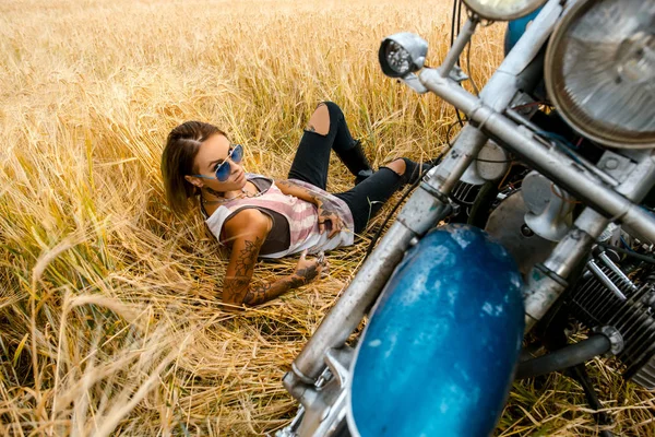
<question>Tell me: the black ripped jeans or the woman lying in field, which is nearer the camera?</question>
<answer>the woman lying in field</answer>
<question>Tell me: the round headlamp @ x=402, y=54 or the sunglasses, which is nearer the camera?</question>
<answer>the round headlamp</answer>
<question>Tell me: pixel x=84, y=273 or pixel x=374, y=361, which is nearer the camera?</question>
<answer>pixel x=374, y=361</answer>
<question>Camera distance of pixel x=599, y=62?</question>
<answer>33.2 inches</answer>
